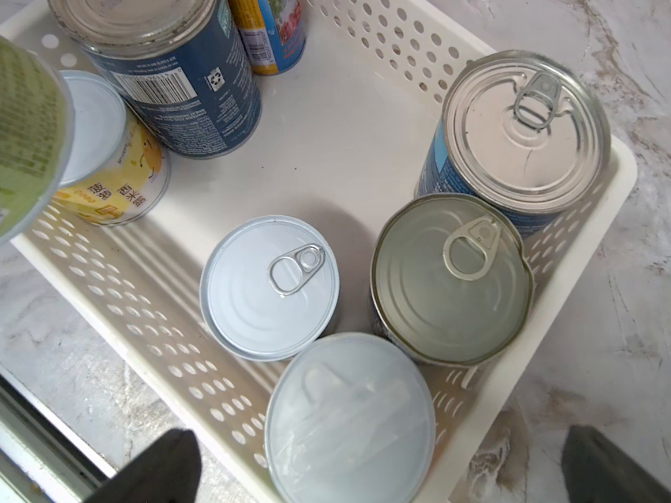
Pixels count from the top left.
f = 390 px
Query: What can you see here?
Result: Several cans in a perforated plastic basket on a marbled surface, with two dark, blurry gripper tips at the bottom edge.
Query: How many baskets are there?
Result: Just one.
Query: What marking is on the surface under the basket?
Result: Grey marble-like veining.
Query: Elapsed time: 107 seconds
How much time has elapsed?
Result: 107 seconds have elapsed.
Query: Where along the depth axis is the surface at column 379, row 73, counting from the camera? Answer in a sentence.
Result: The surface at column 379, row 73 has a depth from the camera of 315 mm.
